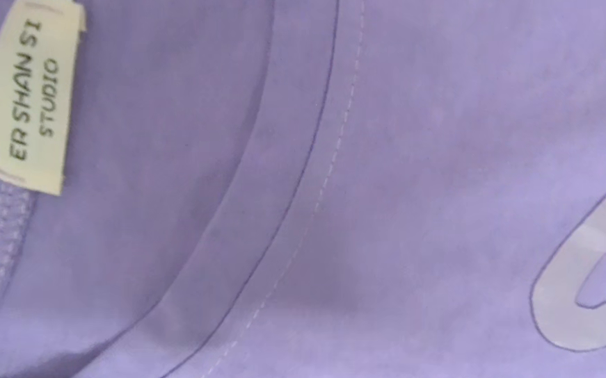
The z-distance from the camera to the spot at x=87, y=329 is 5 in.
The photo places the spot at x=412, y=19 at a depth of 4 in.
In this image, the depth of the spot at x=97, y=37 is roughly 4 in.
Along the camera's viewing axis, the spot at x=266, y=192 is 5 in out.
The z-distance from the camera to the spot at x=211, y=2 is 4 in.
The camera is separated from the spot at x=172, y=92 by 4 in.
